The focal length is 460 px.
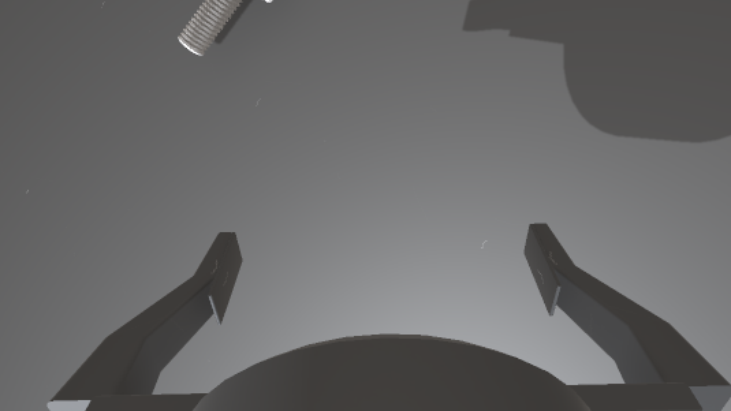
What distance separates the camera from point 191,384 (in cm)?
35.1

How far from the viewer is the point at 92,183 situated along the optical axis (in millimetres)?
394

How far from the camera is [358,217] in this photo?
0.297 m

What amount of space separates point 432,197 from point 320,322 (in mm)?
113

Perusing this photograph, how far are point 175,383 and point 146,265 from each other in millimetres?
94

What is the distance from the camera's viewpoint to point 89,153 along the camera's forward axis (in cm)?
39.6

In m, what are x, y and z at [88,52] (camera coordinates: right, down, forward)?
(-0.238, -0.132, 0.397)

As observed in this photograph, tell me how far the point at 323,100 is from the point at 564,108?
0.151 metres

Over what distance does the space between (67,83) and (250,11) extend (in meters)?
0.197

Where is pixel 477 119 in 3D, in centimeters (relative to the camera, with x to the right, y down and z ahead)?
(6.6, -5.1, 26.8)

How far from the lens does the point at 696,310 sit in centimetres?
22.6

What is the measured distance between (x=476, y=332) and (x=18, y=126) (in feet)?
1.467

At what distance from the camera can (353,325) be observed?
11.77 inches

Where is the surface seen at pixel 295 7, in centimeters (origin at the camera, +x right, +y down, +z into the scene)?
(-4.8, -13.7, 31.6)

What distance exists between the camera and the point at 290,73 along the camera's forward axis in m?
0.318

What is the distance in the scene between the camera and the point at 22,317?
0.429 metres

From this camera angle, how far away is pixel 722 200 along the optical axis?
0.222 m
